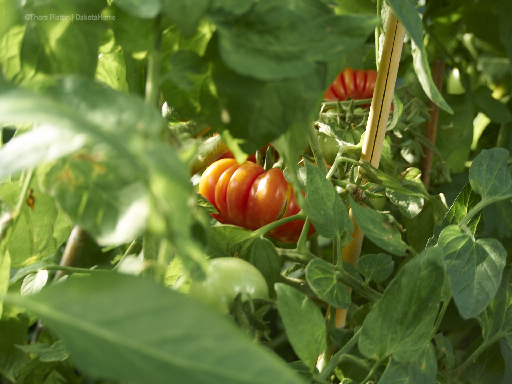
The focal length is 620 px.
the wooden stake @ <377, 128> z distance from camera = 22.0 in
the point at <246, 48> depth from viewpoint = 14.5 in
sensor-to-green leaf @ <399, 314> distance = 17.2 in
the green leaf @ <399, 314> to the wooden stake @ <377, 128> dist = 7.4 in
